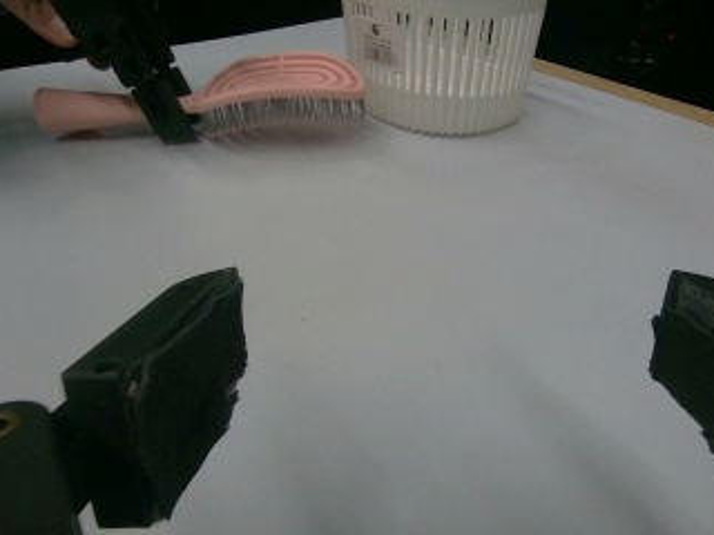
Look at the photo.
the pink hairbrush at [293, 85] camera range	31.6 centimetres
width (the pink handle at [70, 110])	2.4 centimetres
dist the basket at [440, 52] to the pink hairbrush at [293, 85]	10.0 centimetres
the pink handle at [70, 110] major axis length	6.8 centimetres
